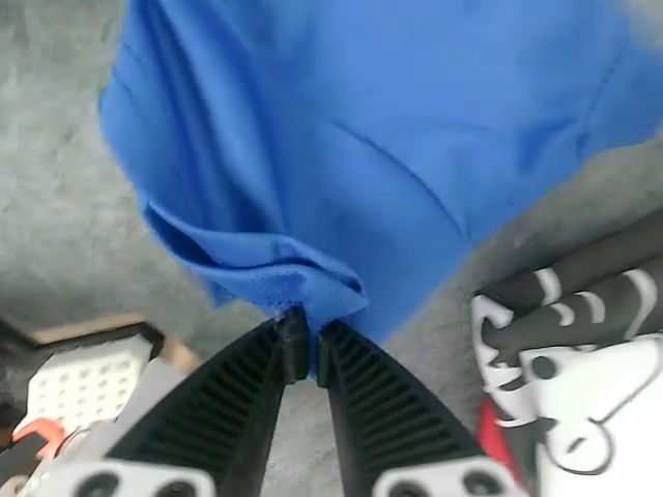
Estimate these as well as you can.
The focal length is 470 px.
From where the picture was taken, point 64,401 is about 9.2 inches away.
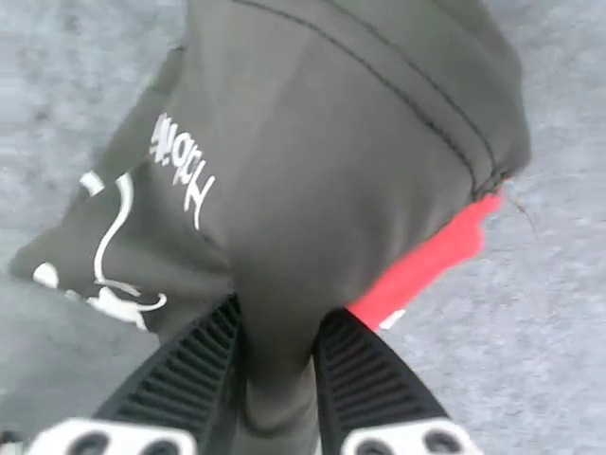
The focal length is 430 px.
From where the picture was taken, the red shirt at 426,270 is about 9.1 inches away.
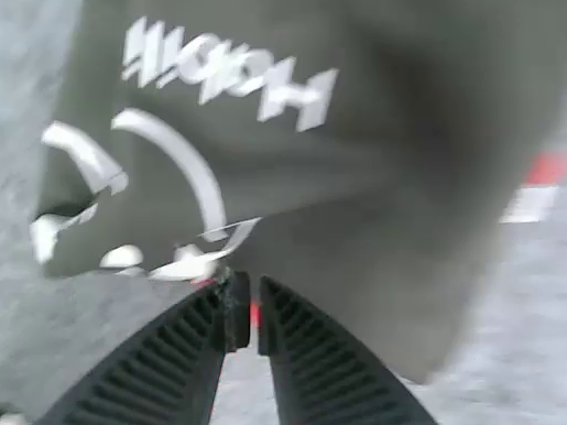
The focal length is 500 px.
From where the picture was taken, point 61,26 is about 7.5 inches away.
